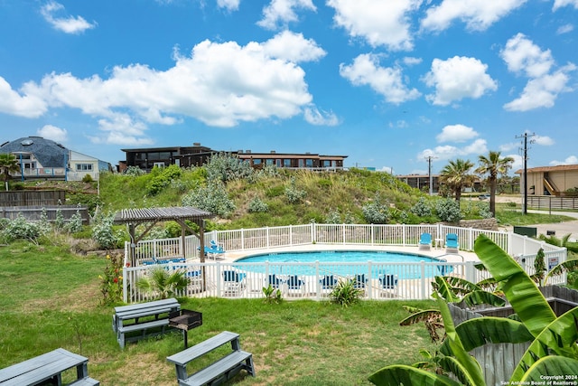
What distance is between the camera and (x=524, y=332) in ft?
10.0

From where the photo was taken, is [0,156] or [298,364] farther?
[0,156]

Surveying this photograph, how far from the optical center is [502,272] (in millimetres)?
2977

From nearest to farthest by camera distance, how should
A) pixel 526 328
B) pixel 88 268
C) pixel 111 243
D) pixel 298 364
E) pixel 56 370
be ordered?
pixel 526 328 → pixel 56 370 → pixel 298 364 → pixel 88 268 → pixel 111 243

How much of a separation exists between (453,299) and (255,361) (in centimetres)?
351

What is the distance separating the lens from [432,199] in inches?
1228

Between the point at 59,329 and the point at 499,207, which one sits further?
the point at 499,207

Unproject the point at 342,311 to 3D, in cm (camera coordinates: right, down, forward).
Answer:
(134, 295, 860)

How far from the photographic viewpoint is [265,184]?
29.7m

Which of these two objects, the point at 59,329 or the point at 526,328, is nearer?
the point at 526,328

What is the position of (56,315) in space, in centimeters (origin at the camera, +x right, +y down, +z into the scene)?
(-577, 302, 855)

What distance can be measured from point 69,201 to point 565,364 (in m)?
33.0

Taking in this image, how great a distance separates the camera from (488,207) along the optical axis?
27.8 m

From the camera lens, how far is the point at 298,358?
6168 mm

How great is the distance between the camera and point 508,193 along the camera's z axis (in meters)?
73.4

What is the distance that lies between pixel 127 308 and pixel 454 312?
20.6 ft

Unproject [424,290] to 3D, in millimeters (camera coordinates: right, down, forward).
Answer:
(3745, 2705, 9562)

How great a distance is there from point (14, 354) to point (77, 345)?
39.6 inches

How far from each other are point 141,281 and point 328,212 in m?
18.1

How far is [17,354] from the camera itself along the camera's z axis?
645 cm

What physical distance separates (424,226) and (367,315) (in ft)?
43.1

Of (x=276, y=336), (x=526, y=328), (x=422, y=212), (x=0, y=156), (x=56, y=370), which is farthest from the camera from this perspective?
(x=0, y=156)

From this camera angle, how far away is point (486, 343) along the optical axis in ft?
10.7
